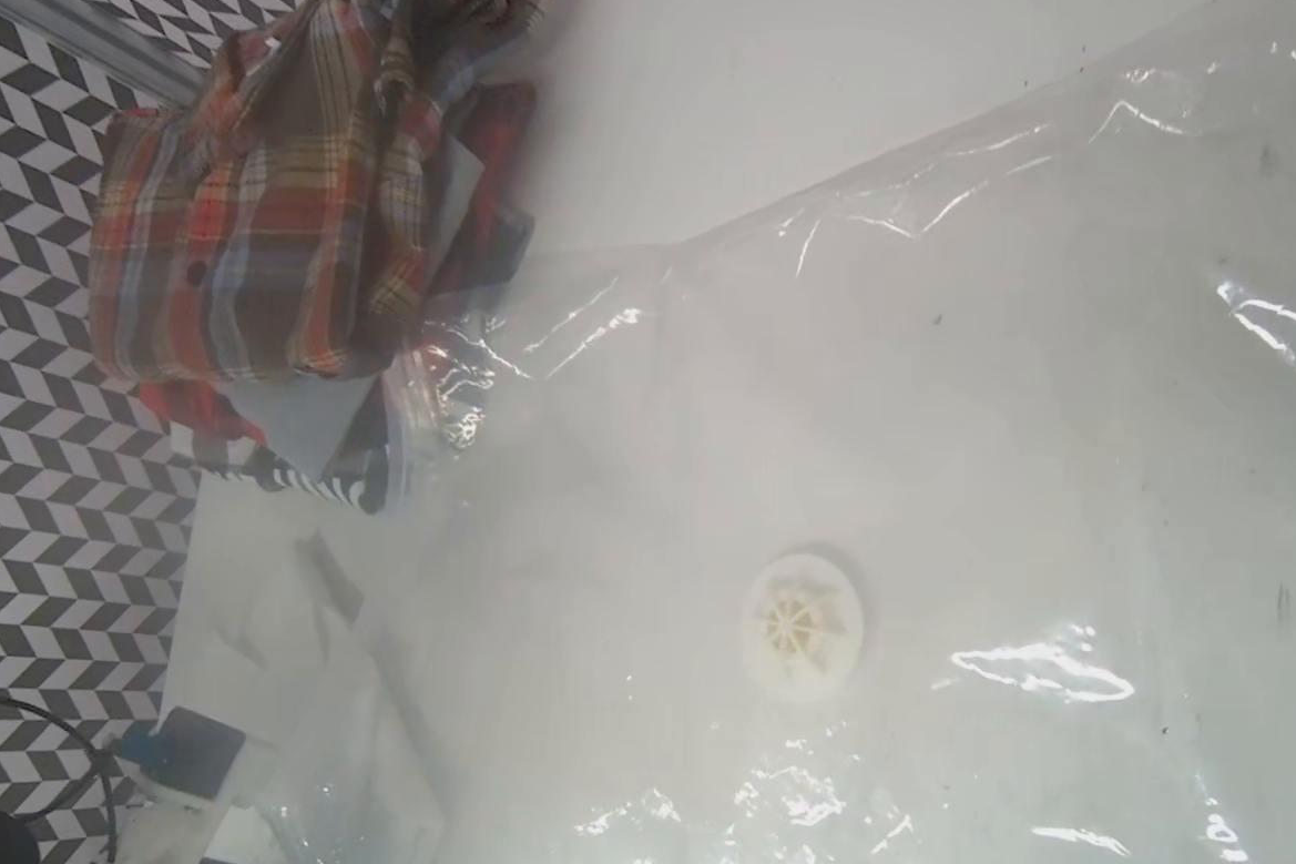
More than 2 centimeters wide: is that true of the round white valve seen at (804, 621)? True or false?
True

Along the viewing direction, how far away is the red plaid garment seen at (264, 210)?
38.3 centimeters

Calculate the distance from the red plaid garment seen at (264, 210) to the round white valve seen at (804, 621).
32.9 centimeters

